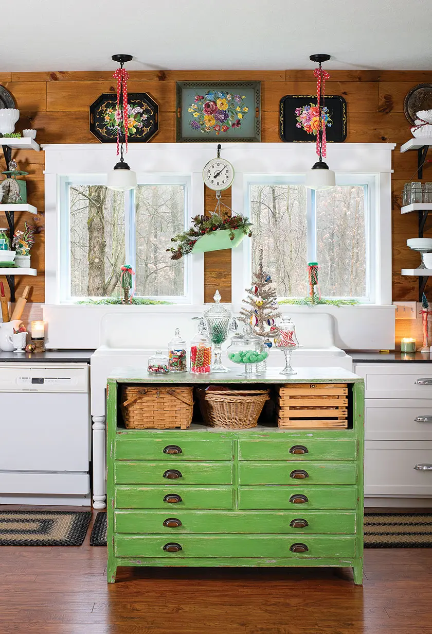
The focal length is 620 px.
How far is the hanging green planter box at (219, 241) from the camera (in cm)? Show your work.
Opposite edges: (194, 244), (246, 236)
Physical span ≈ 35.9 cm
Span in pixels = √((246 - 194)² + (244 - 236)²) = 53 px
Depth = focal length × physical span / span in pixels = 620 × 35.9 / 53 = 420.0 cm
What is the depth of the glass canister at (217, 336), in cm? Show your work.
Opposite edges: (215, 291), (227, 371)
Physical span ≈ 39.0 cm
Span in pixels = √((227 - 215)² + (371 - 291)²) = 81 px
Depth = focal length × physical span / span in pixels = 620 × 39.0 / 81 = 298.5 cm
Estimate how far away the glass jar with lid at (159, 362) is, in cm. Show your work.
Opposite edges: (158, 351), (158, 374)
Physical span ≈ 10.6 cm
Span in pixels = 374 - 351 = 23 px
Depth = focal length × physical span / span in pixels = 620 × 10.6 / 23 = 285.7 cm
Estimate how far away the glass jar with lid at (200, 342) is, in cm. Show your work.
Opposite edges: (201, 317), (201, 373)
Physical span ≈ 26.2 cm
Span in pixels = 373 - 317 = 56 px
Depth = focal length × physical span / span in pixels = 620 × 26.2 / 56 = 290.1 cm
